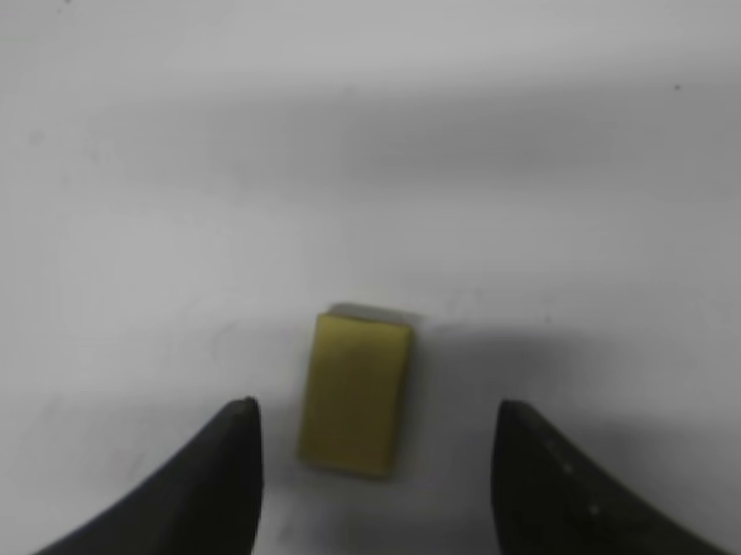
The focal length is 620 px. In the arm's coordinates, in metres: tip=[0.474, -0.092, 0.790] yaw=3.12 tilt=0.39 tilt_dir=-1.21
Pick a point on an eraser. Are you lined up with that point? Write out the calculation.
Eraser: pixel (355, 394)
Spot straight below the gripper: (380, 428)
Error right in the picture ≈ -0.006 m
Error up in the picture ≈ 0.007 m
Picture right, in the arm's axes = (cos(yaw), sin(yaw)) = (cos(3.12), sin(3.12)) = (-1.000, 0.022)
Picture up, in the arm's axes = (-sin(yaw), cos(yaw)) = (-0.022, -1.000)
Move = error right × picture right + error up × picture up = -0.006 × (-1.000, 0.022) + 0.007 × (-0.022, -1.000) = (0.006, -0.007) m
Goal = tip + move = (0.474, -0.092) + (0.006, -0.007) = (0.480, -0.099) m
Distance to move = √(0.006² + (-0.007)²) = 0.009 m
Lined up (within 0.02 m)? 0.009 < 0.02, so yes
